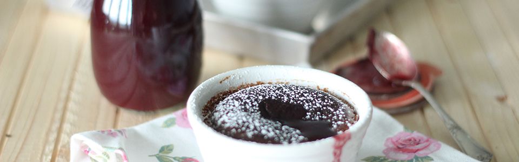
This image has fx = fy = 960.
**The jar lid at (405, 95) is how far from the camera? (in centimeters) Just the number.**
70.3

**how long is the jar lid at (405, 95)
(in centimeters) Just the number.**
7.5

